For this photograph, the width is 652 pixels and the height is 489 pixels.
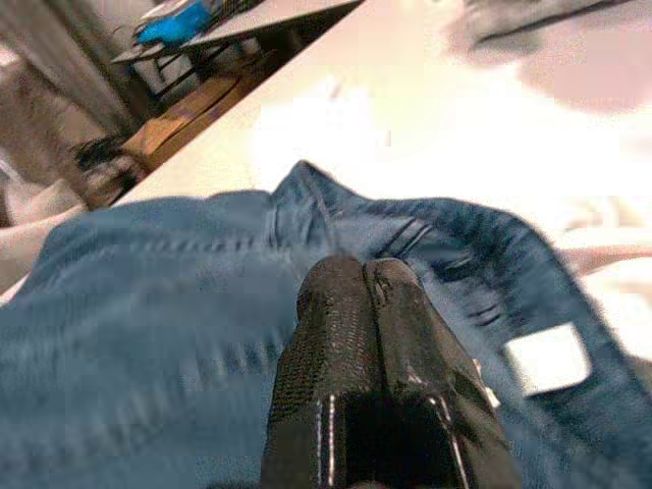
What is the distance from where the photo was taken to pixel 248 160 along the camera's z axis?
446mm

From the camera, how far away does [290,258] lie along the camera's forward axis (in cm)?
18.4

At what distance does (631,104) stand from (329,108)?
0.914 ft

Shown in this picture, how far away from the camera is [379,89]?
18.16 inches

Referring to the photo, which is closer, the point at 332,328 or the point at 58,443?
the point at 332,328

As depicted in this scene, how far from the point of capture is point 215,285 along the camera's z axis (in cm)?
15.9

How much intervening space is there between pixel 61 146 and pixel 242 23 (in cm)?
61.1

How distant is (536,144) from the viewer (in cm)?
28.8

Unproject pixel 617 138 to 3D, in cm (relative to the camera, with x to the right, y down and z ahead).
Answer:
(18.8, -6.9, 26.0)

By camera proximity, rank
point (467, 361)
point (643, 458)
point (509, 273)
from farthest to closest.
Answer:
point (509, 273)
point (643, 458)
point (467, 361)

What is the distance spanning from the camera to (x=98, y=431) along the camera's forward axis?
4.80 inches

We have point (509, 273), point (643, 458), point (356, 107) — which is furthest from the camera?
point (356, 107)

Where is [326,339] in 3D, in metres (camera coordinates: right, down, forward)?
(0.000, 0.014, 0.063)

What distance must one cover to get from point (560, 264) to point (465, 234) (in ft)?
0.145

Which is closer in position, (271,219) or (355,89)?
(271,219)

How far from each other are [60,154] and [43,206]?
15.1 cm

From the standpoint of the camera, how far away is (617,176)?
0.237 metres

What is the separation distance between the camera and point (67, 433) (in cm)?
12.3

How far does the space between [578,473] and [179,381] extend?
0.124 meters

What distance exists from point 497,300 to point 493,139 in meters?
0.179

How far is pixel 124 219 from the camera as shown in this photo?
223 millimetres

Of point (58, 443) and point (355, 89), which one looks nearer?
point (58, 443)

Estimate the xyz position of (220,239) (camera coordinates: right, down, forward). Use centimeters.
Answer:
(-5.2, -0.3, 20.2)
